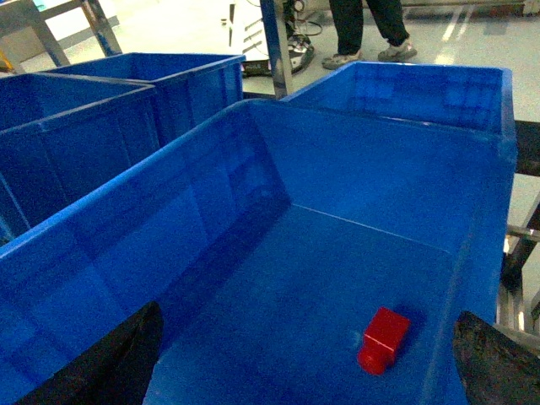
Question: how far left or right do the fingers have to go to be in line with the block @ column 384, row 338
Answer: right: 8.7 centimeters

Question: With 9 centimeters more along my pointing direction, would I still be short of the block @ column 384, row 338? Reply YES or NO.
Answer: YES

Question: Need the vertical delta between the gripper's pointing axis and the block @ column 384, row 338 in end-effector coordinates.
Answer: down: 18.0 centimeters

